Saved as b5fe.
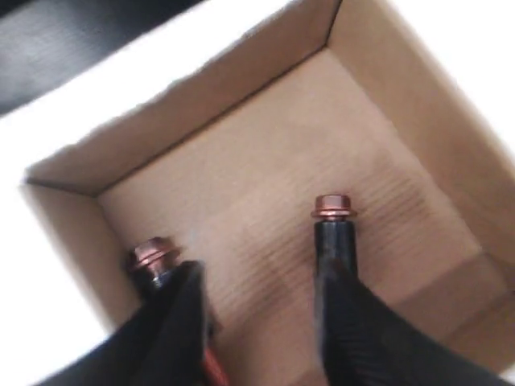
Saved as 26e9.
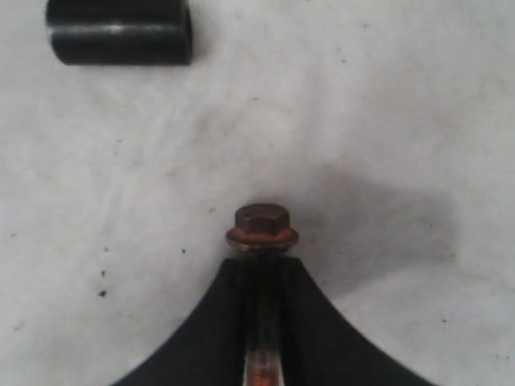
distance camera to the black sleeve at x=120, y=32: 3.8 inches
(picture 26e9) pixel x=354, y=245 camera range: 5.0 inches
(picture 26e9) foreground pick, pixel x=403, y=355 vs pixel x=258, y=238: pixel x=258, y=238
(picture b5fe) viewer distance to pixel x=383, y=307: 3.5 inches
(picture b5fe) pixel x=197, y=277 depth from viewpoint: 4.1 inches
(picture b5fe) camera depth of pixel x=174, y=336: 3.1 inches
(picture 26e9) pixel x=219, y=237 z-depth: 4.8 inches
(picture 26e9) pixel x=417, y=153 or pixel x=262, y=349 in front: pixel x=262, y=349
